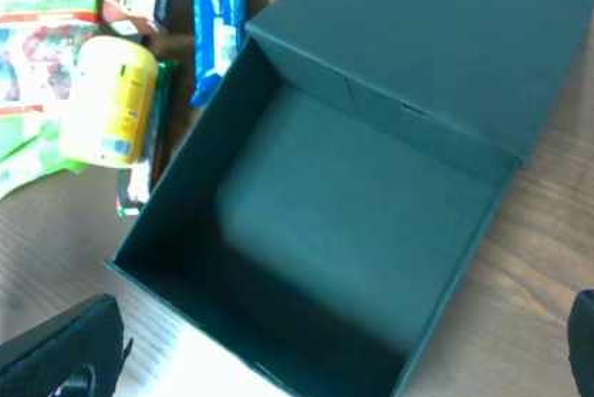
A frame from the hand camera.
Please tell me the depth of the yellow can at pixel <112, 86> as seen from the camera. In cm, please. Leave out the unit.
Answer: 33.5
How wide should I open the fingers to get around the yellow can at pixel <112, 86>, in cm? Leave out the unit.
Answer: 5.6
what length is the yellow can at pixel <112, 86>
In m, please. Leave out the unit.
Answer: 0.095
